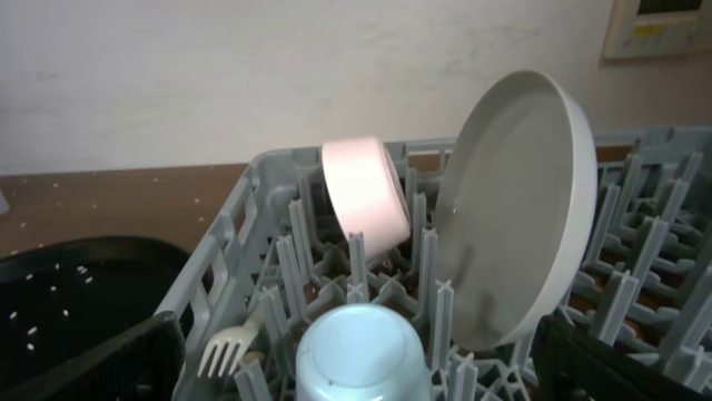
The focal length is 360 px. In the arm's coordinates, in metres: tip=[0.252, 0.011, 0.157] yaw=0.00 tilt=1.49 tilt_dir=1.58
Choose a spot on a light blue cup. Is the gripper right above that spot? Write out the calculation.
Light blue cup: pixel (359, 354)
Spot straight below the gripper: below the picture
Error right in the picture ≈ -0.002 m
Error up in the picture ≈ 0.040 m
Picture right, in the arm's axes = (cos(yaw), sin(yaw)) = (cos(0.00), sin(0.00)) = (1.000, 0.000)
Picture up, in the arm's axes = (-sin(yaw), cos(yaw)) = (0.000, 1.000)
Move = error right × picture right + error up × picture up = -0.002 × (1.000, 0.000) + 0.040 × (0.000, 1.000) = (-0.002, 0.040) m
Goal = tip + move = (0.252, 0.011) + (-0.002, 0.040) = (0.250, 0.051) m
Length of the move = √((-0.002)² + 0.040²) = 0.040 m
Lined up (within 0.02 m)? 0.040 ≥ 0.02, so no
